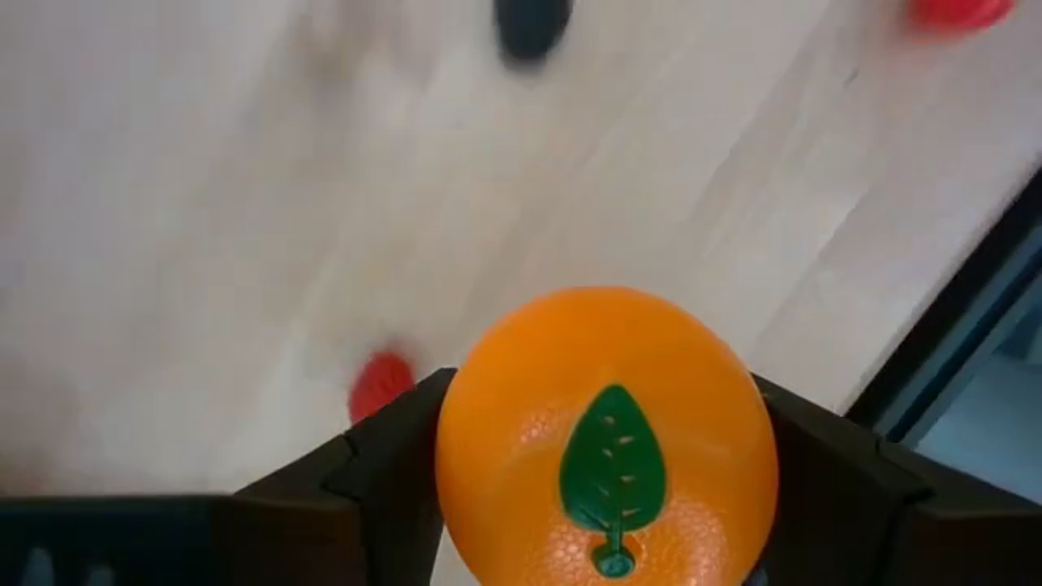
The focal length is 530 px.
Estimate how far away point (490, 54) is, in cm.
15.4
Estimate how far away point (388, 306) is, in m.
0.165
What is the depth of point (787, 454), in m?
0.072
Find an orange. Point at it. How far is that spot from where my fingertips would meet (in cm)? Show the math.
Where the fingertips would meet: pixel (574, 390), depth ~ 11.0 cm
Orange: pixel (606, 435), depth ~ 7.0 cm
Ahead = object depth - fingertip depth = 7.0 - 11.0 = -4.0 cm
Right of the fingertips ~ 0.1 cm
Down from the fingertips ~ -0.1 cm
Distance = sqrt(ahead**2 + right**2 + down**2) = sqrt((-4.0)**2 + 0.1**2 + (-0.1)**2) = 4.0 cm
